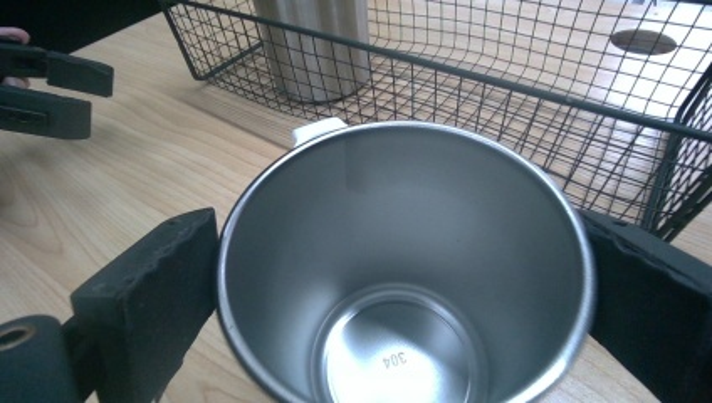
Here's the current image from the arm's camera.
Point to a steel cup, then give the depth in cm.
(403, 269), 11.6 centimetres
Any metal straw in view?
No.
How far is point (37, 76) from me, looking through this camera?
Maybe 25.2 centimetres.
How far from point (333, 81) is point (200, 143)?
Roughly 11.7 centimetres in a straight line.
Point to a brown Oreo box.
I can't tell, because I don't see any brown Oreo box.
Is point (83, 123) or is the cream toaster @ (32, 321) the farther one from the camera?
The camera can't see the cream toaster from here.
